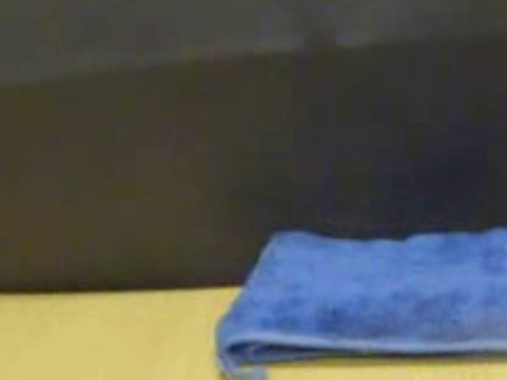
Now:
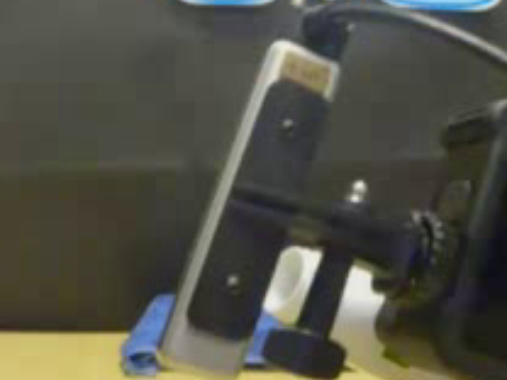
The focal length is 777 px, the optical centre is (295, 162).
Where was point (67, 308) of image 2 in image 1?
[151, 256]
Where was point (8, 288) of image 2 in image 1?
[69, 239]
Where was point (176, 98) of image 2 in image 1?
out of view
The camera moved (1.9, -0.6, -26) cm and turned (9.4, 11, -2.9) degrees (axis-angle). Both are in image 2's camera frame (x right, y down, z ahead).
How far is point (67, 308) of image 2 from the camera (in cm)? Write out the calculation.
Match in image 1: (151, 256)
Lens distortion: too large to triangulate
Estimated depth ≈ 79.0 cm
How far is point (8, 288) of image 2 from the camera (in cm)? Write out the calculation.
Match in image 1: (69, 239)
Lens distortion: too large to triangulate
Estimated depth ≈ 77.7 cm
